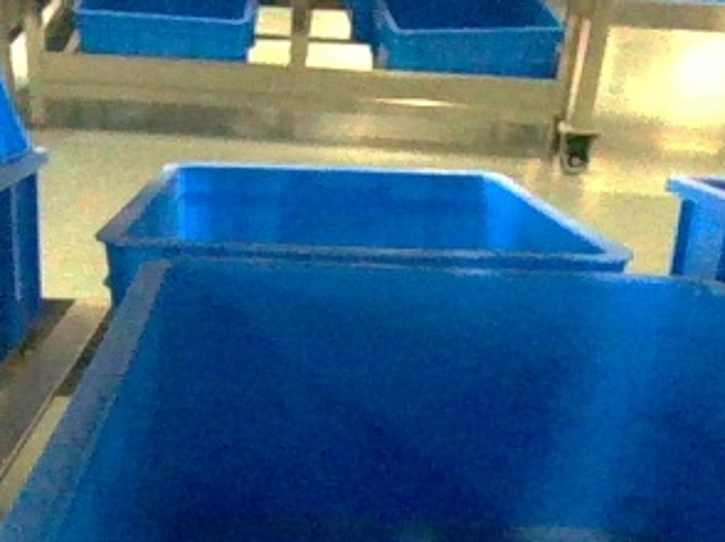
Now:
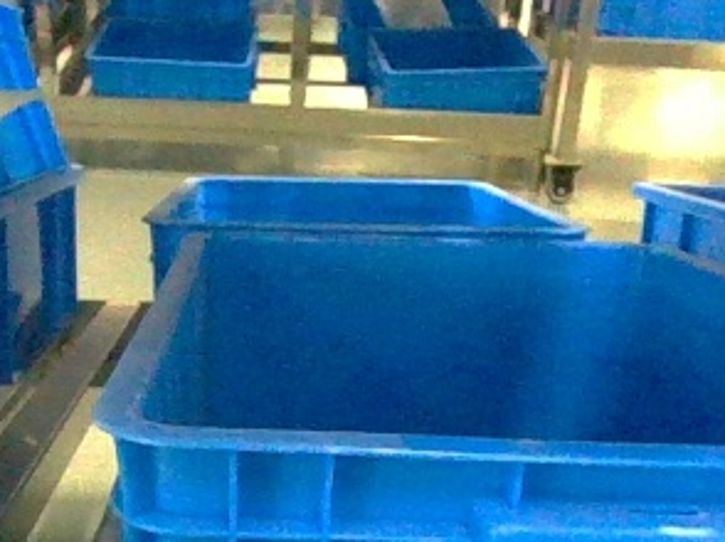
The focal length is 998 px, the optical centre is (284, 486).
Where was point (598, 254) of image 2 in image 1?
[643, 292]
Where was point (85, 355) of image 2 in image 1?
[42, 374]
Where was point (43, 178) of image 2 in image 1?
out of view
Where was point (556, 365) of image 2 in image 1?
[585, 420]
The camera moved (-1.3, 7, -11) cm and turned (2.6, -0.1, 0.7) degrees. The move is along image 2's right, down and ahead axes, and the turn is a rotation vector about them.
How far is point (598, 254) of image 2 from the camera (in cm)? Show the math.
In image 1: (643, 292)
Lens distortion: small
Without the rotation = (643, 292) rotated by (-2.6, 0.1, -0.7) degrees = (640, 334)
Shift in y = 334 - 254 = 80 px
Pixels from centre = 334 - 486 = -152 px
Depth = (focal length · move down - pixels from centre · move ahead) / shift = (998 · 7 - (-152) · (-11)) / 80 = (6986 - 1672) / 80 = 5314 / 80 = 66.4 cm
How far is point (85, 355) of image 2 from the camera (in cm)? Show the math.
In image 1: (42, 374)
Lens distortion: small
Without the rotation = (42, 374) rotated by (-2.6, 0.1, -0.7) degrees = (44, 423)
Shift in y = 423 - 355 = 68 px
Pixels from centre = 423 - 486 = -63 px
Depth = (focal length · move down - pixels from centre · move ahead) / shift = (998 · 7 - (-63) · (-11)) / 68 = (6986 - 693) / 68 = 6293 / 68 = 92.5 cm
